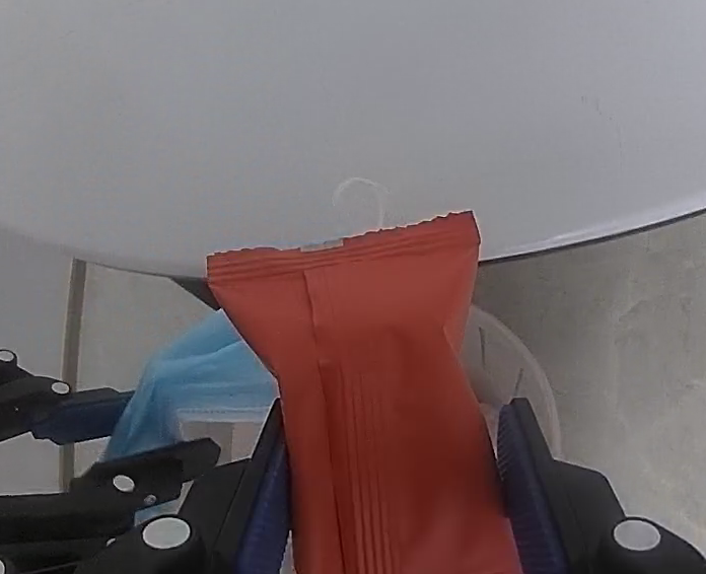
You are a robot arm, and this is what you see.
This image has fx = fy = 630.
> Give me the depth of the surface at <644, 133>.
The depth is 23.1 cm.
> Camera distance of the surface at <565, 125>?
The surface at <565, 125> sits about 24.4 cm away.
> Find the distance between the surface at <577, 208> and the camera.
Maybe 23.1 cm.
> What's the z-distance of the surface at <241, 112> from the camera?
Estimated at 30.6 cm.
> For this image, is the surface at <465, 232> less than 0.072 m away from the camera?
no
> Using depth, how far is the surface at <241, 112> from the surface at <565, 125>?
About 15.9 cm apart.
